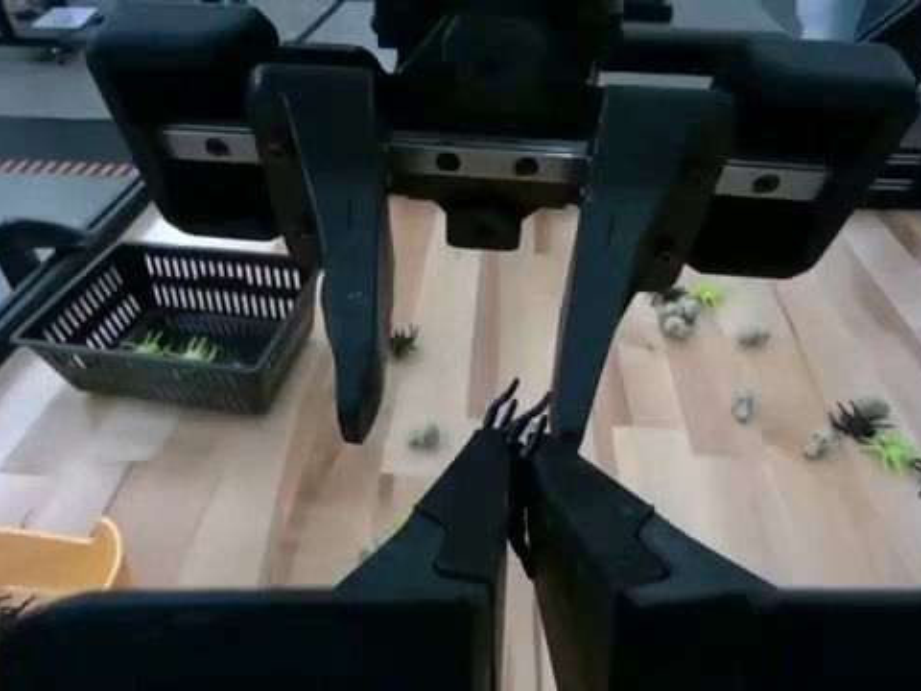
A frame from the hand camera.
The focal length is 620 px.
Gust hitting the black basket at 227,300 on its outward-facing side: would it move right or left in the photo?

Right

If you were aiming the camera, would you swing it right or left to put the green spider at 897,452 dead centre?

Right

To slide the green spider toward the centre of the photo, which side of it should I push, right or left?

Right

